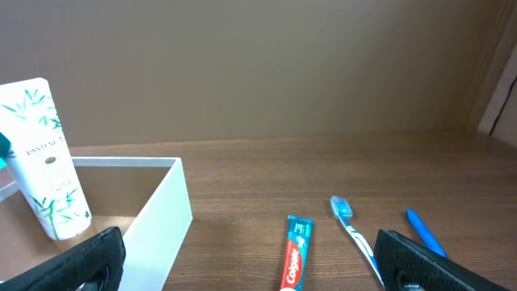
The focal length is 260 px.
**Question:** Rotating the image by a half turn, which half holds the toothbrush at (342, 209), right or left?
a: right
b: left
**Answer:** b

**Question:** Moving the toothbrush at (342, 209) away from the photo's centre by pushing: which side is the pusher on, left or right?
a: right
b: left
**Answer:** b

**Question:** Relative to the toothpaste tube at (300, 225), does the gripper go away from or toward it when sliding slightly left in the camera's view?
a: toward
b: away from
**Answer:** b

